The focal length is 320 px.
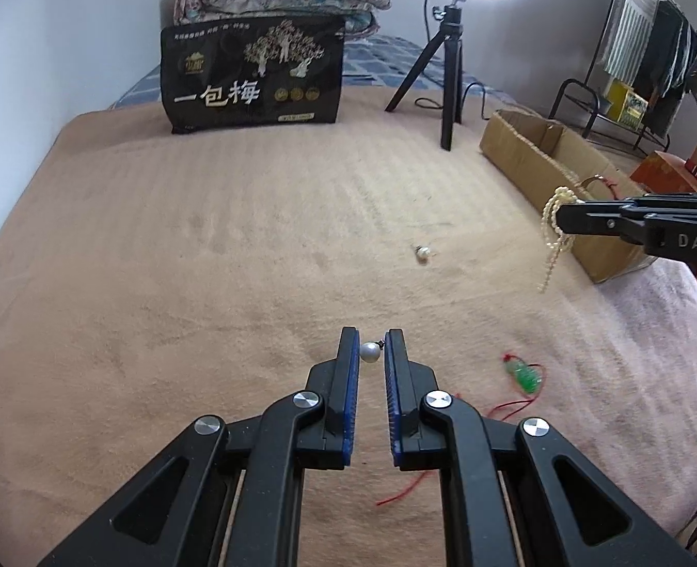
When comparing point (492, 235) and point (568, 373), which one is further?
point (492, 235)

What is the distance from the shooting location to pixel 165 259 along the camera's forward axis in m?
0.21

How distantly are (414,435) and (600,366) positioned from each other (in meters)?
0.22

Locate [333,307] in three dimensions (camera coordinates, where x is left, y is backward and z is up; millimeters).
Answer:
(10, -205, -16)

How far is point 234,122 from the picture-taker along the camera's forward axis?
351 mm

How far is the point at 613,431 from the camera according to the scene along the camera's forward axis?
0.498ft

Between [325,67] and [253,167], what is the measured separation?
0.17 meters

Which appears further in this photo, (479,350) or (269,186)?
(269,186)

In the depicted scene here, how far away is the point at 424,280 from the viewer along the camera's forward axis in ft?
0.74

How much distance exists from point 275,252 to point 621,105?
240.1cm

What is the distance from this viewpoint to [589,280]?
0.24 m

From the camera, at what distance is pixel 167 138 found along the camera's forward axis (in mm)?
331

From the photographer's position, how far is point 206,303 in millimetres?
196

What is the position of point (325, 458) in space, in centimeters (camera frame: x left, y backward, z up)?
(0.6, -6.6, -4.1)

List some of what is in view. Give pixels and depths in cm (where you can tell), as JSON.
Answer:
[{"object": "ring-light tripod", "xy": [450, 80]}, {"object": "pearl earring", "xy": [370, 351], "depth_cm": 13.2}, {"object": "necklace", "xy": [554, 235]}, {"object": "black snack bag", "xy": [252, 75], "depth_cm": 31.7}]

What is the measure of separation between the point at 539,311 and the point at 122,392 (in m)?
0.30

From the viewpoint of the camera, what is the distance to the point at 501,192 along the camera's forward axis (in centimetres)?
31.9

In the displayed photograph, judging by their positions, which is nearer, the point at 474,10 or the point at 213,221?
the point at 213,221
